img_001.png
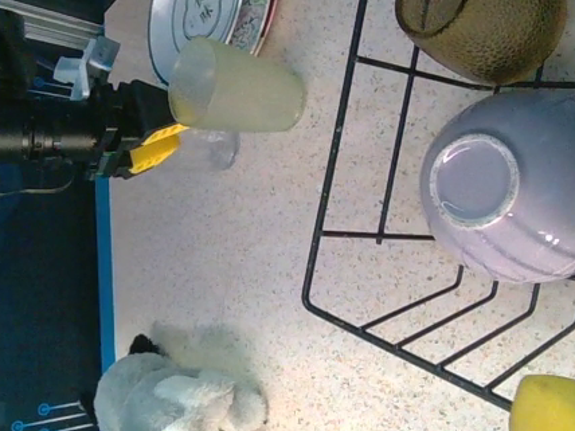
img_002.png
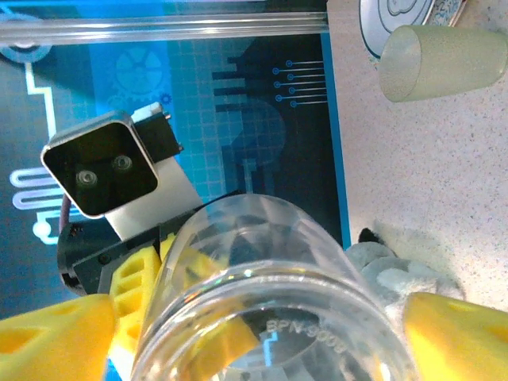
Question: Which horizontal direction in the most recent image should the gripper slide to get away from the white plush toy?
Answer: left

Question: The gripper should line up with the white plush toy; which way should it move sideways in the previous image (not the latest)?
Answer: left

